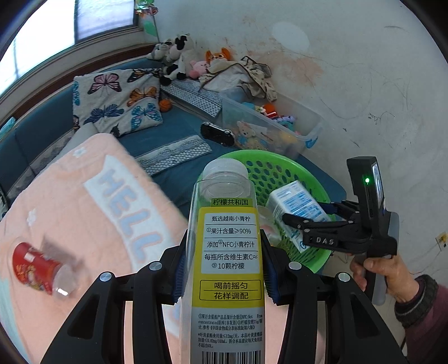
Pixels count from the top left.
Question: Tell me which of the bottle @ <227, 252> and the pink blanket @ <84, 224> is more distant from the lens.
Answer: The pink blanket

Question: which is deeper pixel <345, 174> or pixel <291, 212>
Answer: Pixel <345, 174>

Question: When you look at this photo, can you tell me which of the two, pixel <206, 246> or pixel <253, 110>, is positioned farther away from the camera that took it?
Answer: Pixel <253, 110>

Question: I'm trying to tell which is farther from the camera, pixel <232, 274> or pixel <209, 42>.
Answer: Pixel <209, 42>

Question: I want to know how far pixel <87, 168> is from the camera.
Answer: 11.6 inches

